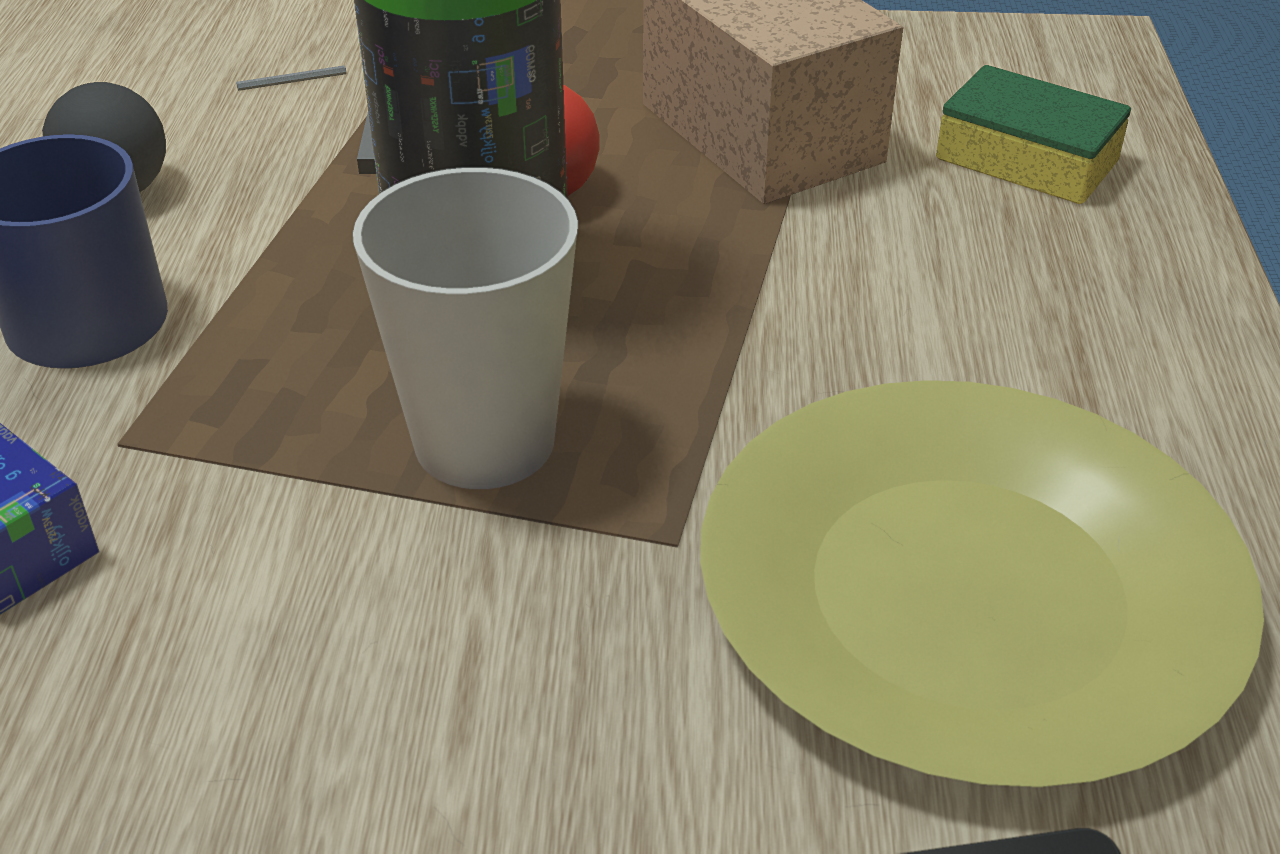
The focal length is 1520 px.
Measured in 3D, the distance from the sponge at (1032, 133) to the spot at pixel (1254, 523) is 26 centimeters.
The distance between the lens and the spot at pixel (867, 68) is 78 centimeters.
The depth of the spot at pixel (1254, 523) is 62 centimeters.
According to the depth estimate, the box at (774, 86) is 75 centimeters from the camera.
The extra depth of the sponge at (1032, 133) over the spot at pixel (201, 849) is 28 centimeters.
